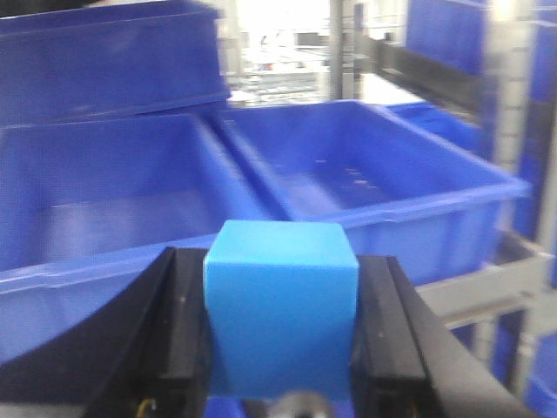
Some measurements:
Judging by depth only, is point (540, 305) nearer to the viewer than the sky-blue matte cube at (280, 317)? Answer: No
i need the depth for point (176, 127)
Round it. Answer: 33 inches
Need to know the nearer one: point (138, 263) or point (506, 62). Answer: Point (138, 263)
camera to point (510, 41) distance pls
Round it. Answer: 25 inches
